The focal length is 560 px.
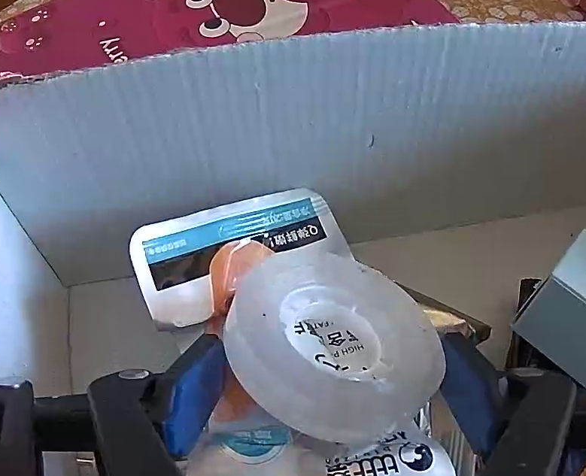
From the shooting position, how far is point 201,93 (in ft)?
0.518

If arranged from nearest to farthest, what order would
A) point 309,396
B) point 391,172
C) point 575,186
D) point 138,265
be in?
point 309,396, point 138,265, point 391,172, point 575,186

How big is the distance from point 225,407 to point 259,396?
10 millimetres

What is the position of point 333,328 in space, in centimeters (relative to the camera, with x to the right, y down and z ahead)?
(1.1, 2.4, 15.0)

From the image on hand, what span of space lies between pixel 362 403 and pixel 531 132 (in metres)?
0.121

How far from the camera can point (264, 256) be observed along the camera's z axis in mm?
178

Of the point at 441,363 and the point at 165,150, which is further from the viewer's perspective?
the point at 165,150

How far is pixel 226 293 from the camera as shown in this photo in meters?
0.169

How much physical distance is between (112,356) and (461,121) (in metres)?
0.159

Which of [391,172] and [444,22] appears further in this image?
[444,22]

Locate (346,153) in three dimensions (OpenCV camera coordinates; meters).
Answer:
(0.018, -0.028, 0.189)

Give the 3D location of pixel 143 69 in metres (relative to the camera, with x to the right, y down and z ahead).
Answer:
(-0.042, -0.046, 0.147)

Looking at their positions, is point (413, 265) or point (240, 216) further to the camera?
point (413, 265)

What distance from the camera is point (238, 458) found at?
0.136m

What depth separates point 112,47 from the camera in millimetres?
287

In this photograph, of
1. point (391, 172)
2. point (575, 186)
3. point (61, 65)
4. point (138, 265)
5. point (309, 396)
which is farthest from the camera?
point (61, 65)

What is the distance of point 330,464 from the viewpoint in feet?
0.449

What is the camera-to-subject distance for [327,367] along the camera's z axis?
140mm

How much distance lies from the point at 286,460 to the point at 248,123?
3.87 inches

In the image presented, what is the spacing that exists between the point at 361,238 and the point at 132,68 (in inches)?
4.89

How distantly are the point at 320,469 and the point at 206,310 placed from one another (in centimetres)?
5.9

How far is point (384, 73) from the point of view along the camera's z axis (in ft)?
0.531

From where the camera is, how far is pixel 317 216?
194 millimetres
